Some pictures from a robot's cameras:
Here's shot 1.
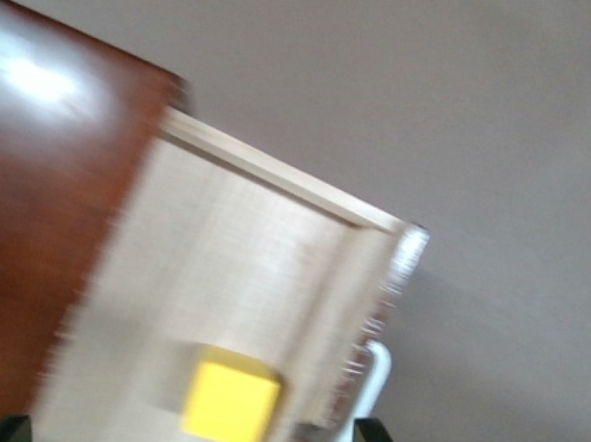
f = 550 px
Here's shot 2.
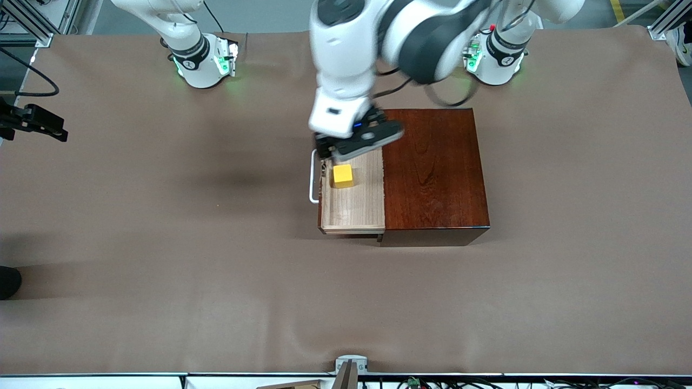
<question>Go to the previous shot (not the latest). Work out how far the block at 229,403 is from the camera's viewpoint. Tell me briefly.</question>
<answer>Estimated at 34.9 cm.</answer>
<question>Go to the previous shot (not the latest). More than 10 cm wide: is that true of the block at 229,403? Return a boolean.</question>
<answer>false</answer>
